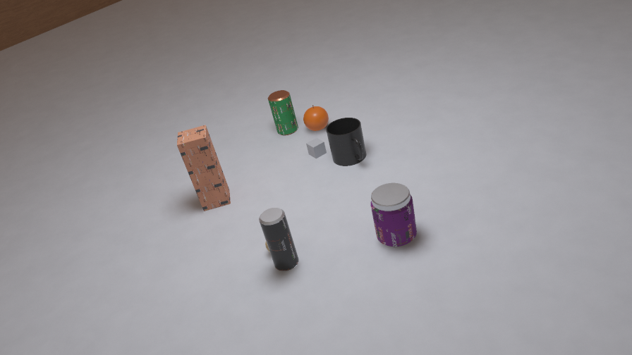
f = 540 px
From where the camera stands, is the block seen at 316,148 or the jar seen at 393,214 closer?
The jar.
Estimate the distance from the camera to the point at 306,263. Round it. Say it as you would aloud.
Four feet.
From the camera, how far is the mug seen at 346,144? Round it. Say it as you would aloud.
Four feet.
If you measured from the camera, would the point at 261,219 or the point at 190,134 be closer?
The point at 261,219.
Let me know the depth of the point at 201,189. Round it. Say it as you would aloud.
Four feet.
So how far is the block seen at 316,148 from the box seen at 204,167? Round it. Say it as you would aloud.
One foot.
